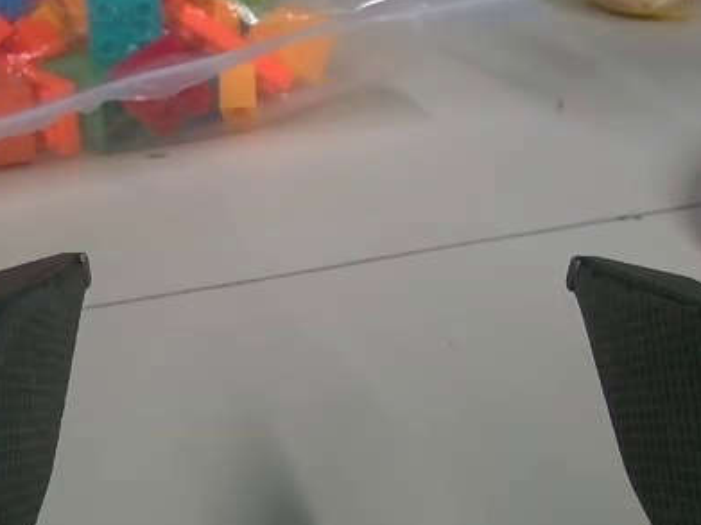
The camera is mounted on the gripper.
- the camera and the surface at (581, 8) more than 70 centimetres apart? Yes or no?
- no
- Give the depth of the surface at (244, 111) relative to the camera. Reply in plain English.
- The estimated depth of the surface at (244, 111) from the camera is 28.6 centimetres.
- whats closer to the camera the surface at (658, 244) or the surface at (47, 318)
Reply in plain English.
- The surface at (658, 244) and the surface at (47, 318) differ in depth, and the closer of them is the surface at (47, 318).
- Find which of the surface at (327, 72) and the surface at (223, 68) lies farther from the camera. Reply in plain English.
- As for the surface at (327, 72) and the surface at (223, 68), the farther away is the surface at (327, 72).
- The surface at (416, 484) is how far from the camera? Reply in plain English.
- The range from the camera to the surface at (416, 484) is 15.9 centimetres.
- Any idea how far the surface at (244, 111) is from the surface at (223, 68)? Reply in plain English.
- The segment joining the surface at (244, 111) and the surface at (223, 68) has a length of 3.6 centimetres.
